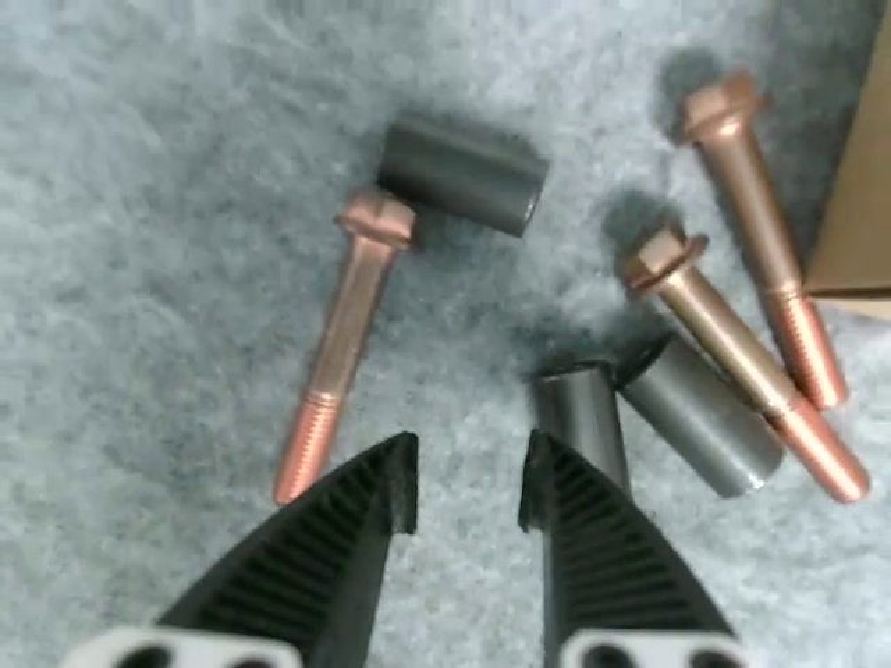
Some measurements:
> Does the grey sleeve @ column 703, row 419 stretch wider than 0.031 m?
No.
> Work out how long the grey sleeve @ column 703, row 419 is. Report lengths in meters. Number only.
0.034
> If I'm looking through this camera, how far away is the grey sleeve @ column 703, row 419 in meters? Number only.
0.129
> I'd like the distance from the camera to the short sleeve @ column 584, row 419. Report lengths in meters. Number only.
0.132
